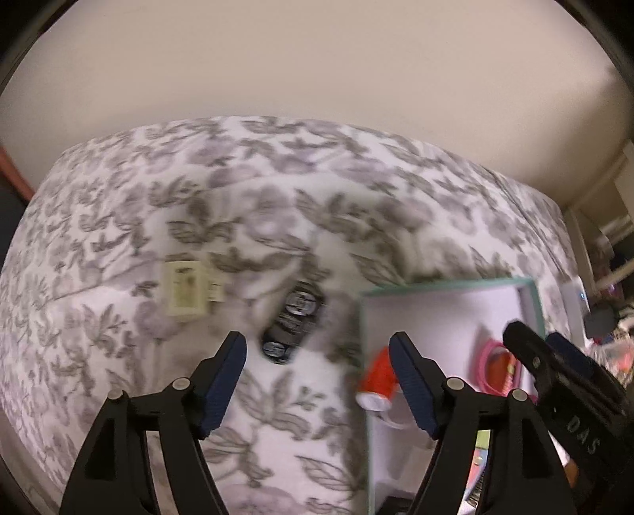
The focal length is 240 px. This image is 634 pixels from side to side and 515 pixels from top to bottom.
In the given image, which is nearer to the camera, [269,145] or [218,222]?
[218,222]

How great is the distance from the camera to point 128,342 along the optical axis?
185 millimetres

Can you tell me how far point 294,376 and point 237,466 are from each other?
0.101 metres

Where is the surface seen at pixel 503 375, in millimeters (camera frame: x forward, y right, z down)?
(164, 177, 98)

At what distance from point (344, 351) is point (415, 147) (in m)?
0.298

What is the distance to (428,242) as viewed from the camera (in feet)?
0.792

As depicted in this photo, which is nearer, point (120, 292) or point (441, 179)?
point (120, 292)

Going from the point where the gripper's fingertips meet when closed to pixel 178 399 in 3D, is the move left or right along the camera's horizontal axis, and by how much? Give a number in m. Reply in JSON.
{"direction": "left", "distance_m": 0.046}

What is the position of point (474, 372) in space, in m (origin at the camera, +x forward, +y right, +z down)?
(0.189, 0.156, 0.099)

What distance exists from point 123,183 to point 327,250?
0.322 meters

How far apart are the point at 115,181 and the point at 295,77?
0.314 m

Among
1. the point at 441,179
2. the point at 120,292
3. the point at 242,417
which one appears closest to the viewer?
the point at 242,417

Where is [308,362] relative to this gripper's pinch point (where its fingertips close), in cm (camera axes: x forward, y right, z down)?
(6.3, -0.6, 4.0)

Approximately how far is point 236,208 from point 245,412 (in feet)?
0.650

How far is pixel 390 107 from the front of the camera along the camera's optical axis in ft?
0.927

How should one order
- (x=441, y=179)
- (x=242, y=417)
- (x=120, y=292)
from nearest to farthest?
(x=242, y=417) → (x=120, y=292) → (x=441, y=179)

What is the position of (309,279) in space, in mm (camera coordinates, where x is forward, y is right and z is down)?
(219, -6, 7)

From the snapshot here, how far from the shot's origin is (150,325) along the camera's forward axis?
19.5 cm

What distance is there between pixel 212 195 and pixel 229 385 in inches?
8.84

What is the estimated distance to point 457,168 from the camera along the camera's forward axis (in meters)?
0.294

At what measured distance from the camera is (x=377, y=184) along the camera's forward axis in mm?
266

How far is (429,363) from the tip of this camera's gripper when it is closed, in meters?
0.065

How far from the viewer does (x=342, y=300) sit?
21.4 centimetres

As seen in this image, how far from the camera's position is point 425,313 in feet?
0.689

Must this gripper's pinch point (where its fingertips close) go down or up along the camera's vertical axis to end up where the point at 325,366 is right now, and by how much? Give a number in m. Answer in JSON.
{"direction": "down", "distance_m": 0.044}

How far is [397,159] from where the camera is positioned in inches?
11.31

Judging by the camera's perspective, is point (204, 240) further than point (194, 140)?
No
